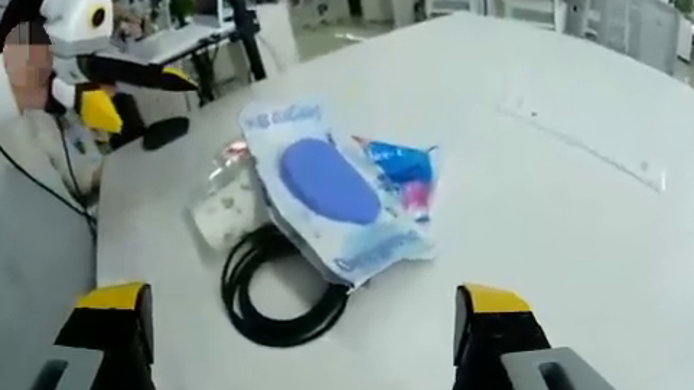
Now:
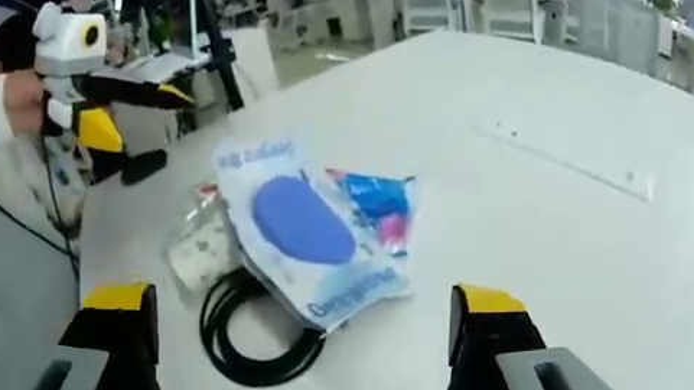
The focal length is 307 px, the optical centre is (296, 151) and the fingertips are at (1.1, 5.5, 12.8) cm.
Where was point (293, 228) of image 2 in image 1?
[320, 188]
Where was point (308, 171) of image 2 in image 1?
[334, 135]
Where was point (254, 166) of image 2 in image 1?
[282, 127]
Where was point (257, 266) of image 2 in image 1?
[286, 221]
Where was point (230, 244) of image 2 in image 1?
[256, 201]
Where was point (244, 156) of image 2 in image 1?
[272, 117]
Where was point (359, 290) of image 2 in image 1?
[385, 249]
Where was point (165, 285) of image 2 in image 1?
[185, 245]
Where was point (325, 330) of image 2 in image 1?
[352, 284]
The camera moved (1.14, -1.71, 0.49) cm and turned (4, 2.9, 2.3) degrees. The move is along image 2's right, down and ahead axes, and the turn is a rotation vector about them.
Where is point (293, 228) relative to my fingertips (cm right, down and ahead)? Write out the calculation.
Match in image 1: (320, 188)
Lens distortion: too large to triangulate
Estimated depth ≈ 24.6 cm
Right of the camera ≈ -0.2 cm
Down from the camera ≈ 6.4 cm
From the fingertips = (right, down, depth) - fingertips = (-0.2, 6.4, 24.6) - (1.1, 5.5, 12.8) = (-1.3, 0.9, 11.8) cm
If I closed now, would that point be between the fingertips? no
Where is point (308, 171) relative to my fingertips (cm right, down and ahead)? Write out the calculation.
Match in image 1: (334, 135)
Lens distortion: small
Without the rotation = (334, 135) rotated by (-4, -2.9, -2.3) degrees = (318, 155)
Parallax in y = 155 - 171 = -16 px
Pixels from centre = 155 - 151 = 4 px
Depth = (focal length * move down - pixels from centre * move ahead) / parallax = (307 * (-1.71) - 4 * 0.49) / (-16) = (-524.97 - 1.96) / (-16) = -526.93 / (-16) = 32.9 cm
Right of the camera = (x - centre x) * depth / focal length = (308 - 296) * 32.9 / 307 = 1.3 cm
Down from the camera = (y - centre y) * depth / focal length = (171 - 151) * 32.9 / 307 = 2.1 cm
From the fingertips = (right, down, depth) - fingertips = (1.3, 2.1, 32.9) - (1.1, 5.5, 12.8) = (0.2, -3.4, 20.1) cm
If I closed now, would that point be between the fingertips? no
